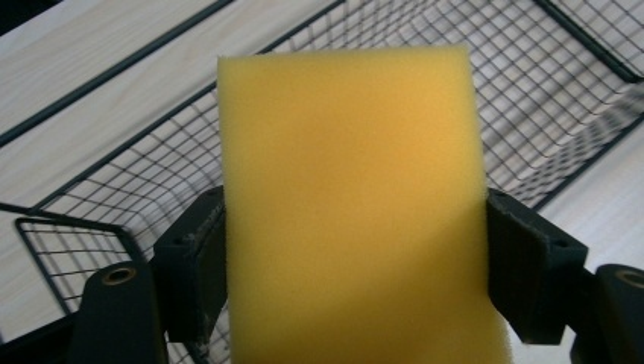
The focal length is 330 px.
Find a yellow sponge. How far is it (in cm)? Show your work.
Location: (354, 176)
Endpoints: (226, 216), (483, 203)
Apparent span = √((483 − 226)² + (216 − 203)²) = 257 px
Real span ≈ 6.4 cm
Depth = focal length × real span ÷ apparent span = 330 × 6.4 ÷ 257 = 8.2 cm
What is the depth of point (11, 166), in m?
0.246
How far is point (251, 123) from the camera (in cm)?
8.1
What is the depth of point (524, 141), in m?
0.235
